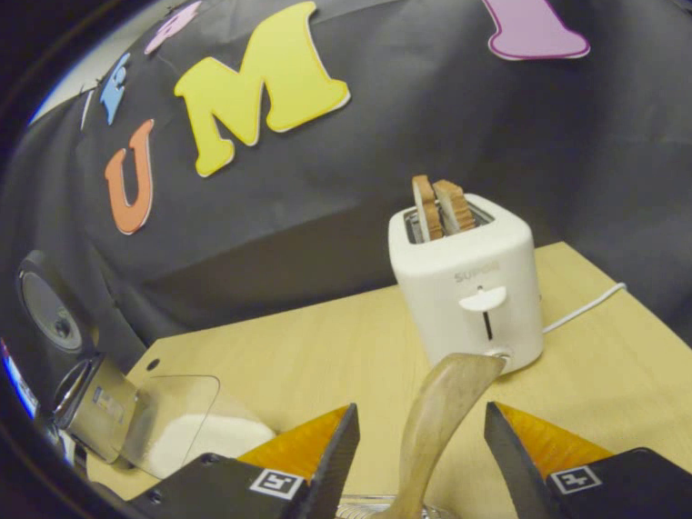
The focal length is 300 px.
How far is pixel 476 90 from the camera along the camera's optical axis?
319mm

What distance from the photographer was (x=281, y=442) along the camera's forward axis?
9.7 cm

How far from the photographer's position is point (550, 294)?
0.331m

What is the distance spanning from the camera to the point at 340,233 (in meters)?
0.500

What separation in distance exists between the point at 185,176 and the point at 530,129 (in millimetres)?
636

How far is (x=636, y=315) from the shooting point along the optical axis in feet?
0.721

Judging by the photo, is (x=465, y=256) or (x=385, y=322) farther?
(x=385, y=322)

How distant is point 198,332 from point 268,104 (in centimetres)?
62.6

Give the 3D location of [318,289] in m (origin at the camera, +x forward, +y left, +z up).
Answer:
(0.579, 0.054, -0.064)

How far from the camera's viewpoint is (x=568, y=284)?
13.10 inches

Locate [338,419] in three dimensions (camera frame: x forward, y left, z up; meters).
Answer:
(0.118, 0.007, -0.081)

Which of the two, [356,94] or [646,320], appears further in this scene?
[356,94]

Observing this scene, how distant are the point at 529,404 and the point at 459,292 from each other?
0.454ft

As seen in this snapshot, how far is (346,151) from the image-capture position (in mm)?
426

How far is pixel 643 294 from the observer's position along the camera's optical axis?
0.333 metres

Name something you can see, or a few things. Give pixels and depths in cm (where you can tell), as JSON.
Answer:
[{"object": "table", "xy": [637, 398], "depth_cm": 13.6}, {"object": "toaster", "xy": [469, 285], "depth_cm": 22.2}, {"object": "wooden spoon", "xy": [429, 464]}]

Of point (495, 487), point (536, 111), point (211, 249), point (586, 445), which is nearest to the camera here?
point (586, 445)

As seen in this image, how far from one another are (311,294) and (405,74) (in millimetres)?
471
